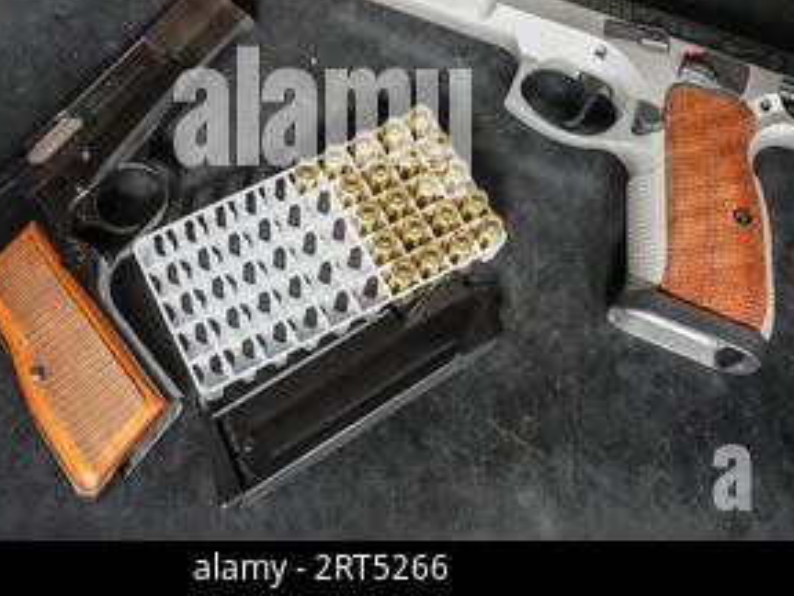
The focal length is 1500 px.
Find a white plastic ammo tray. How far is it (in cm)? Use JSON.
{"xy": [315, 249], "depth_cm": 55.0}
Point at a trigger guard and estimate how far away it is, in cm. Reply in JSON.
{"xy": [541, 122], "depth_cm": 57.2}
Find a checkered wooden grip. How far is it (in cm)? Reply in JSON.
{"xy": [67, 362], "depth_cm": 51.8}
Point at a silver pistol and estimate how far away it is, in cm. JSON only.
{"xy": [643, 122], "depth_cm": 55.7}
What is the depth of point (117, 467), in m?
0.524
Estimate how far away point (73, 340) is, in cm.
52.1
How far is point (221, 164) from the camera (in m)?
0.576
